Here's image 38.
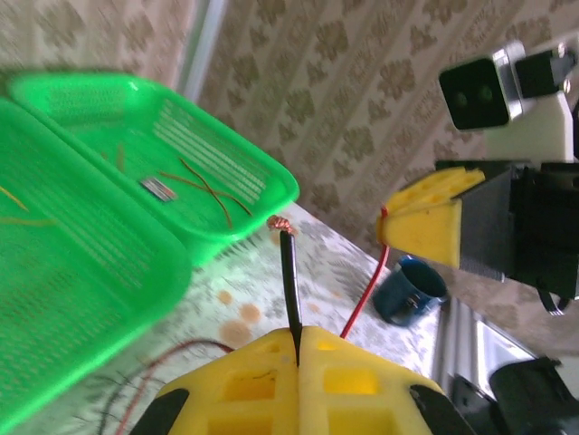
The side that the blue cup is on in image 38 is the right.
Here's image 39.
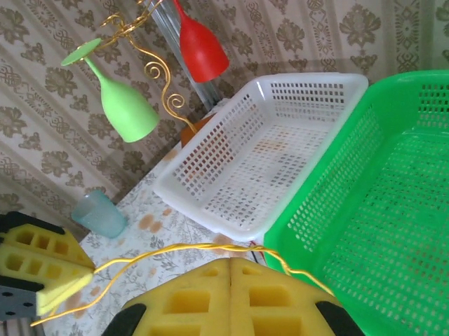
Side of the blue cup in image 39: left.
